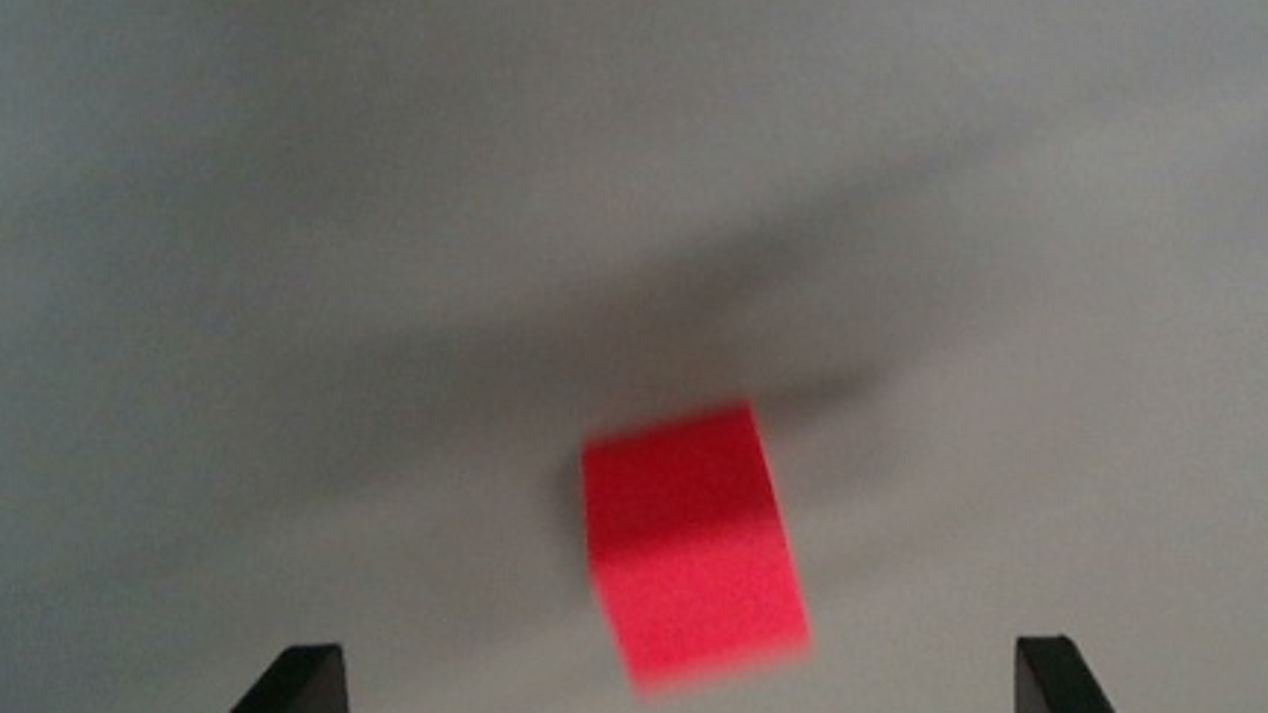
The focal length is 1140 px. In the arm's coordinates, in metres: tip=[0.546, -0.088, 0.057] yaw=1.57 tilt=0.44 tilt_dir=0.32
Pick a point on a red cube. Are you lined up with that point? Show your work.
Red cube: pixel (685, 542)
Going straight down, the gripper lands at: (647, 382)
Error right in the image ≈ 0.004 m
Error up in the image ≈ -0.015 m
Image right, in the arm's axes = (cos(yaw), sin(yaw)) = (cos(1.57), sin(1.57)) = (0.001, 1.000)
Image up, in the arm's axes = (-sin(yaw), cos(yaw)) = (-1.000, 0.001)
Move = error right × image right + error up × image up = 0.004 × (0.001, 1.000) + (-0.015) × (-1.000, 0.001) = (0.015, 0.004) m
Goal = tip + move = (0.546, -0.088) + (0.015, 0.004) = (0.561, -0.084) m
Length of the move = √(0.015² + 0.004²) = 0.016 m
Lined up (within 0.02 m)? 0.016 < 0.02, so yes
